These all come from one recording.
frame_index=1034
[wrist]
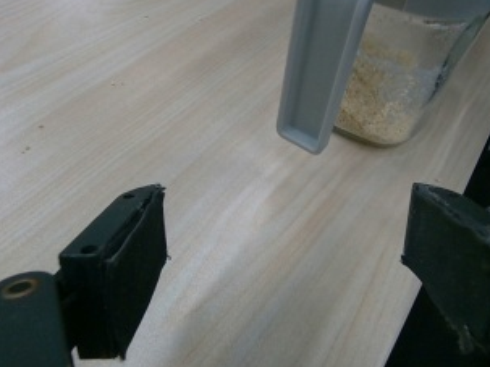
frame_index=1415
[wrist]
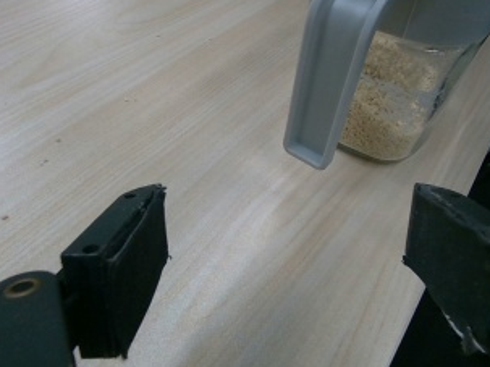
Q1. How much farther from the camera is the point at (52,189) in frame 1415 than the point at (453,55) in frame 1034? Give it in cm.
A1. 3.4 cm

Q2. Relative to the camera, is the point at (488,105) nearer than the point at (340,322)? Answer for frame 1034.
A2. no

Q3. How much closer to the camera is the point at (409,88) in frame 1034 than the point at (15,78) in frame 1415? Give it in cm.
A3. 7.9 cm

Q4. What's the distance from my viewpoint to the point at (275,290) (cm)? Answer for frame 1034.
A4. 13.2 cm

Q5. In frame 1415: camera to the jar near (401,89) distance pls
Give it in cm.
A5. 14.4 cm

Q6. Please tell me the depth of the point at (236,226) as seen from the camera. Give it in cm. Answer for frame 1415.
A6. 15.7 cm

